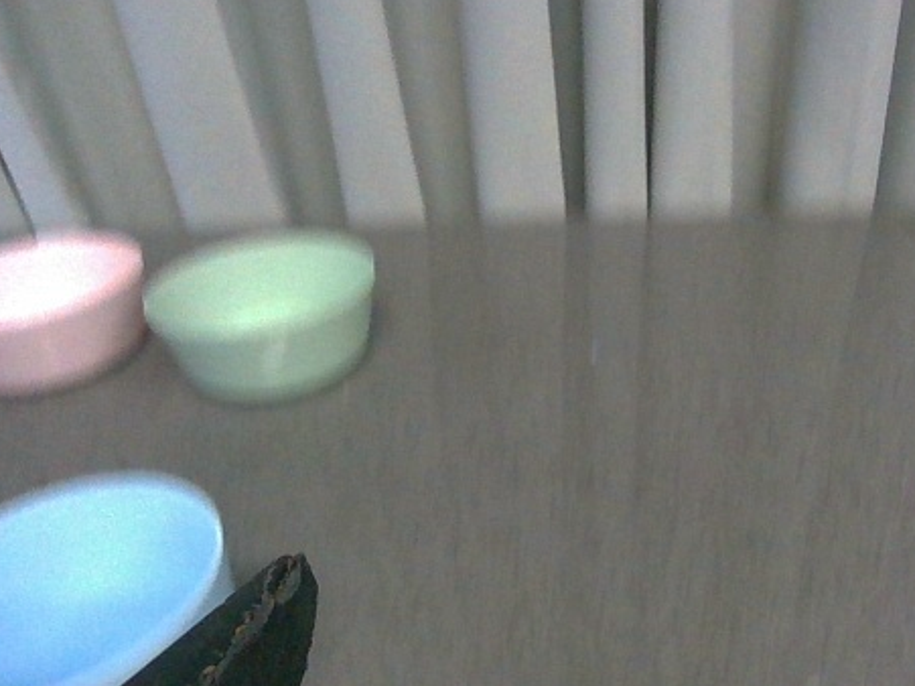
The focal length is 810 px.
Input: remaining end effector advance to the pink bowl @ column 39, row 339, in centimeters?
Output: 28.7 centimeters in the pointing direction.
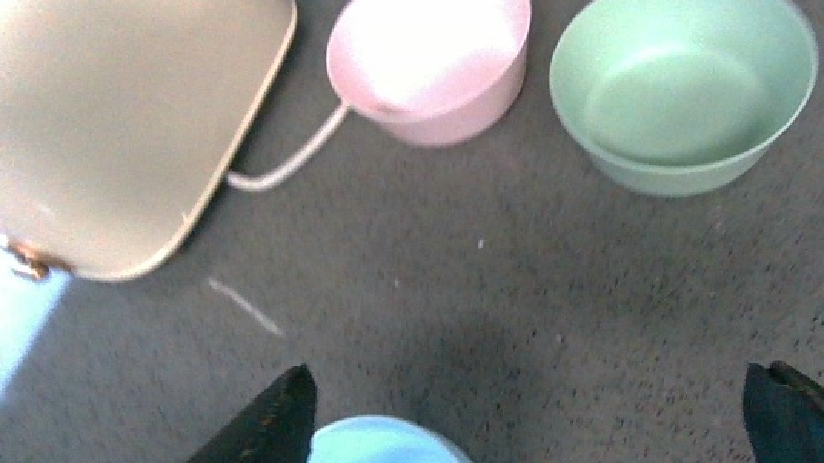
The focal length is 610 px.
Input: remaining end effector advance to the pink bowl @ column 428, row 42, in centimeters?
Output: 31.8 centimeters in the pointing direction.
